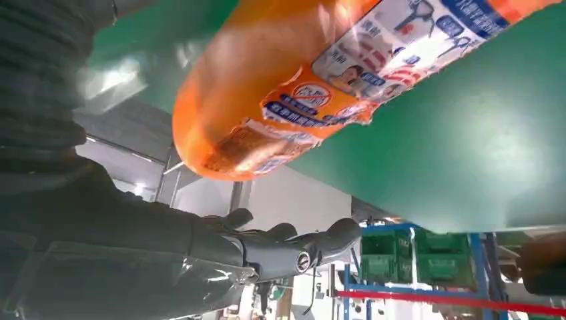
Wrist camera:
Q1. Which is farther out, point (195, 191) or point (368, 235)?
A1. point (368, 235)

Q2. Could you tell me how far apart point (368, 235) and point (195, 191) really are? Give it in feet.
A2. 7.0 feet

